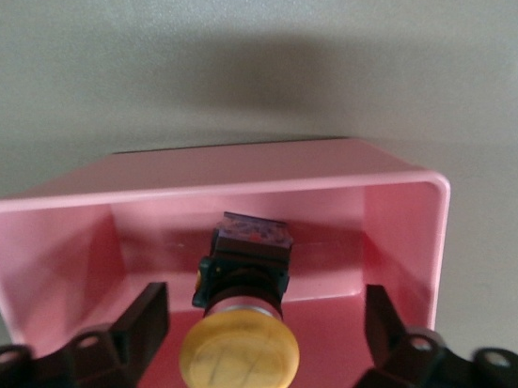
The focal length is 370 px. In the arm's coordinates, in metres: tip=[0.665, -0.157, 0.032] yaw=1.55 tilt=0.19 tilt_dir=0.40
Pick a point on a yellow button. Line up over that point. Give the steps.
Yellow button: at (240, 354)
Going straight down, the gripper lands at: (267, 256)
Offset right in the picture ~ -0.010 m
Offset up in the picture ~ 0.015 m (as if seen from straight overhead; perspective puts the point's pixel below the landing spot)
Picture right, in the arm's axes = (cos(yaw), sin(yaw)) = (cos(1.55), sin(1.55)) = (0.021, 1.000)
Picture up, in the arm's axes = (-sin(yaw), cos(yaw)) = (-1.000, 0.021)
Move = offset right * picture right + offset up * picture up = -0.010 * (0.021, 1.000) + 0.015 * (-1.000, 0.021) = (-0.015, -0.010) m
Goal = tip + move = (0.665, -0.157) + (-0.015, -0.010) = (0.650, -0.167) m
Distance to move = sqrt((-0.015)**2 + (-0.010)**2) = 0.018 m
Lined up to begin with (within 0.02 m)? 0.018 < 0.02, so yes
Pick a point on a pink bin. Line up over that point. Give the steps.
Pink bin: at (273, 180)
Going straight down, the gripper lands at: (267, 256)
Offset right in the picture ~ 0.003 m
Offset up in the picture ~ 0.067 m
Picture right, in the arm's axes = (cos(yaw), sin(yaw)) = (cos(1.55), sin(1.55)) = (0.021, 1.000)
Picture up, in the arm's axes = (-sin(yaw), cos(yaw)) = (-1.000, 0.021)
Move = offset right * picture right + offset up * picture up = 0.003 * (0.021, 1.000) + 0.067 * (-1.000, 0.021) = (-0.067, 0.004) m
Goal = tip + move = (0.665, -0.157) + (-0.067, 0.004) = (0.598, -0.153) m
Distance to move = sqrt((-0.067)**2 + 0.004**2) = 0.067 m
Lined up to begin with (within 0.02 m)? 0.067 >= 0.02, so no
